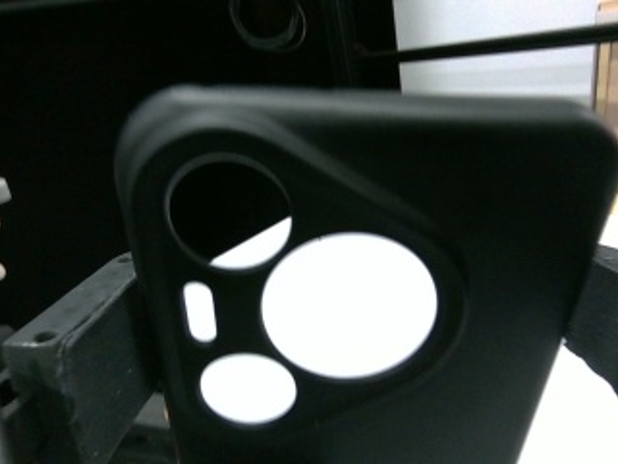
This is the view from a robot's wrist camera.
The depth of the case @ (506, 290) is 7.4 cm.
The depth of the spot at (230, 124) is 6.5 cm.
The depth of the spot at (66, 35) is 111.1 cm.
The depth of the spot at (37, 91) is 109.3 cm.
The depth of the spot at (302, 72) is 153.0 cm.
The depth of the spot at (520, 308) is 7.5 cm.
